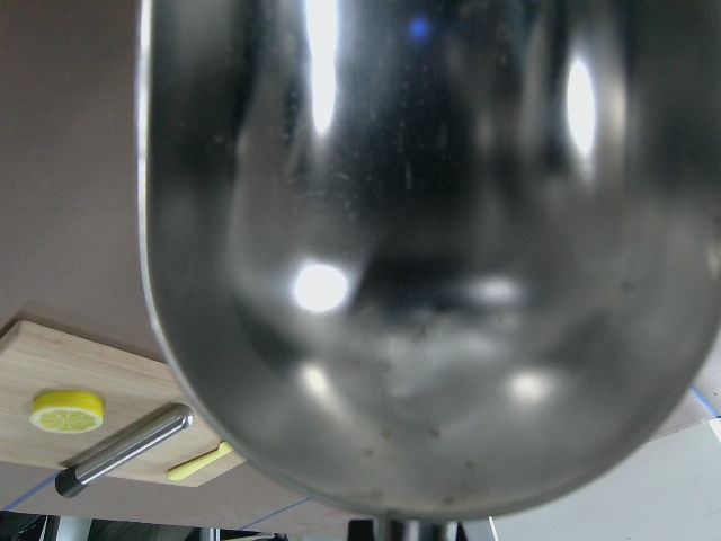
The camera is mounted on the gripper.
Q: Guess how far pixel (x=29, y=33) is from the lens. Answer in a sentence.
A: The depth of pixel (x=29, y=33) is 9.5in.
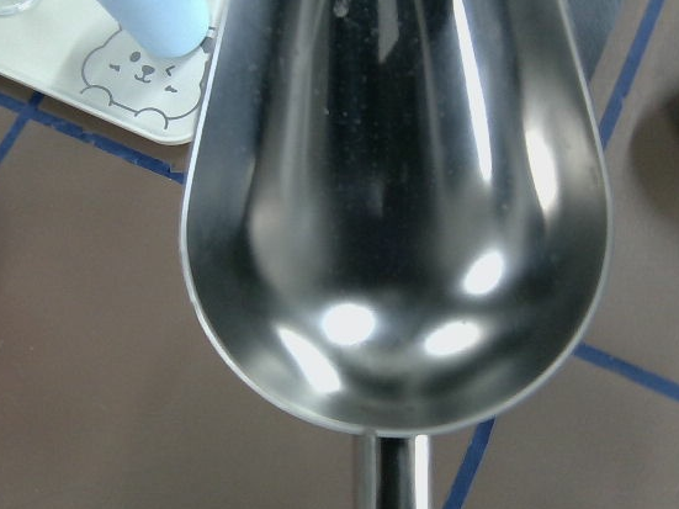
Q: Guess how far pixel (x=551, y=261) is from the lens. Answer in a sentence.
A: The depth of pixel (x=551, y=261) is 6.4in.
